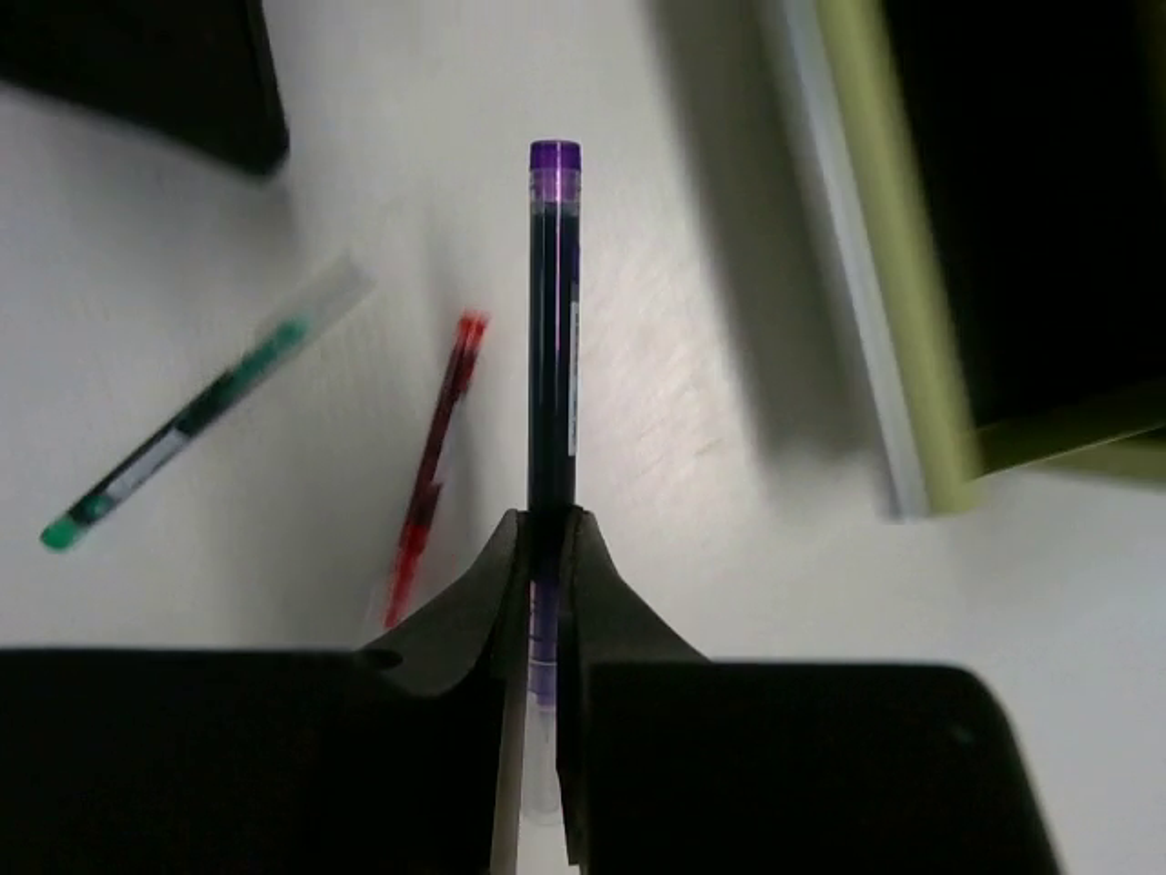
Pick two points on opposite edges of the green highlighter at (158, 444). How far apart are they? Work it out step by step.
True span ≈ 14.1 cm
Endpoints: (45, 542), (359, 270)
Span in pixels = √((359 − 45)² + (542 − 270)²) = 415 px
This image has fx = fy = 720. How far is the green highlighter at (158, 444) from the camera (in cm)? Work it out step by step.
Distance from the camera = focal length × true span ÷ span in pixels = 720 × 14.1 ÷ 415 = 24.5 cm
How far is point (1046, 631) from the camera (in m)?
0.277
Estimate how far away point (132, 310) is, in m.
0.240
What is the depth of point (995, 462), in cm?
20.6
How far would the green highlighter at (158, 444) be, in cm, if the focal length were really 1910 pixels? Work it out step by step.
Distance from the camera = focal length × true span ÷ span in pixels = 1910 × 14.1 ÷ 415 = 64.9 cm
